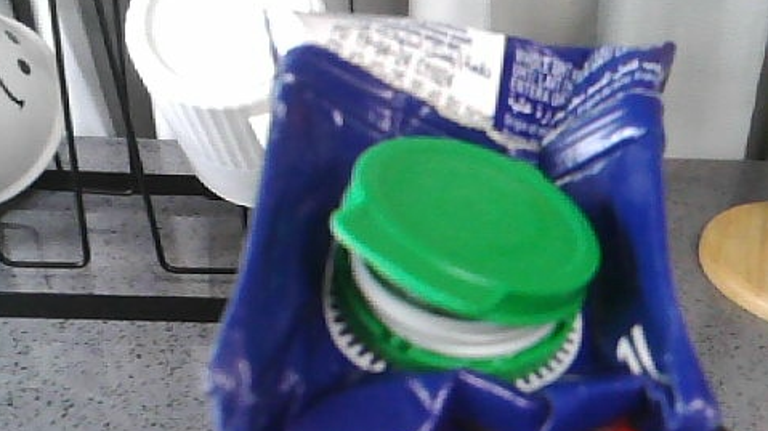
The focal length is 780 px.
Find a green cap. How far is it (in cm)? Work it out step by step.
Position in the image: (456, 221)
Endpoints: (350, 182), (589, 280)
Size in the image = √((589 − 350)² + (280 − 182)²) = 258 px
Actual size ≈ 2.6 cm
Depth = focal length × actual size ÷ size in the image = 780 × 2.6 ÷ 258 = 7.9 cm
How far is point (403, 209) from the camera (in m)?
0.08
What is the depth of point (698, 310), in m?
0.41
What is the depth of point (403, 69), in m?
0.10
